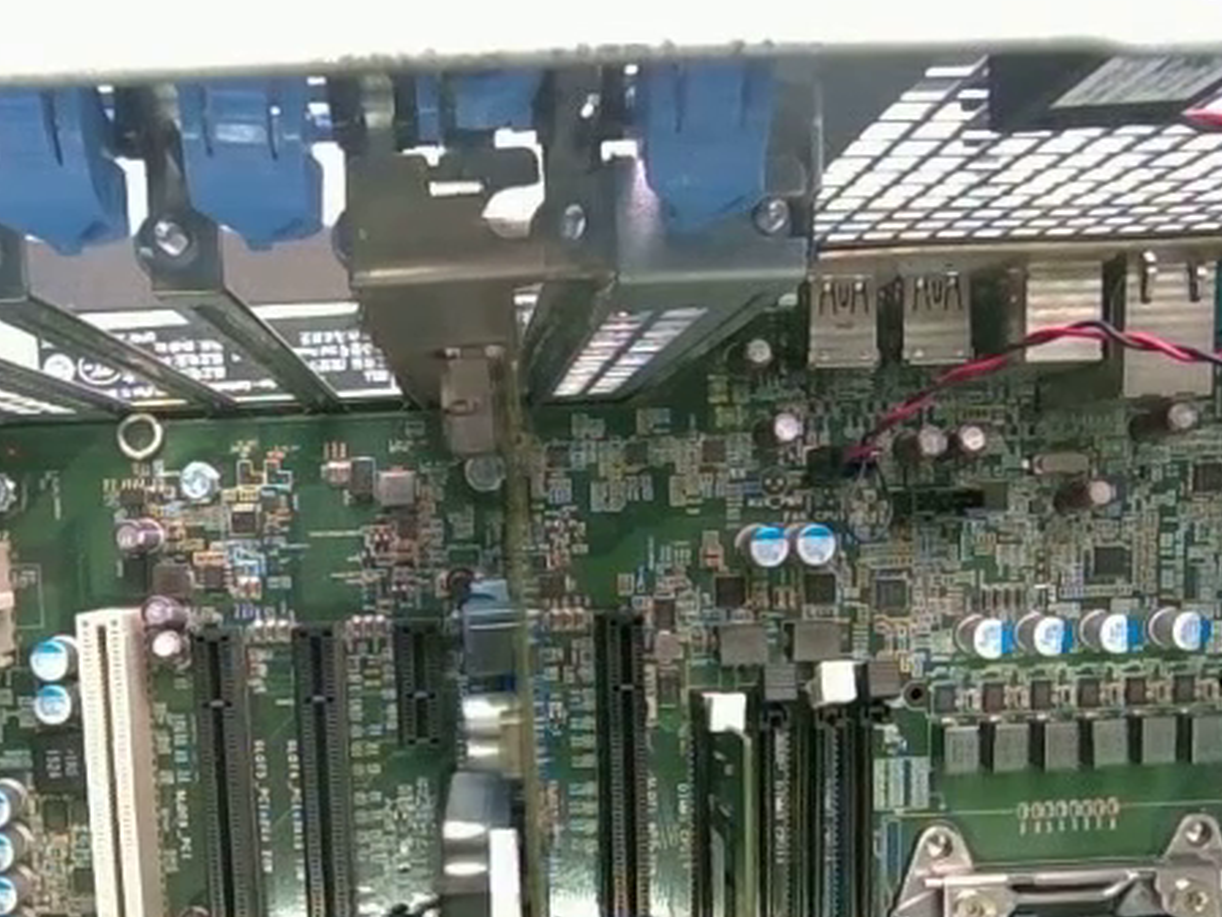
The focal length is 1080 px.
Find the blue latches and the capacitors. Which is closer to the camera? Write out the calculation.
Blue latches: pixel (251, 161), depth ≈ 9.6 cm
Capacitors: pixel (774, 542), depth ≈ 21.6 cm
Compare the depths: 9.6 < 21.6
Closer: blue latches
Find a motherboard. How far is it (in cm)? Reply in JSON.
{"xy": [970, 504], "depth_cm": 21.4}
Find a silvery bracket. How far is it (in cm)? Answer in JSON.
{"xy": [436, 297], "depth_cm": 11.6}
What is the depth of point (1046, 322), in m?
0.19
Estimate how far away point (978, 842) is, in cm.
22.6
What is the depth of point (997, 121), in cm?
9.2
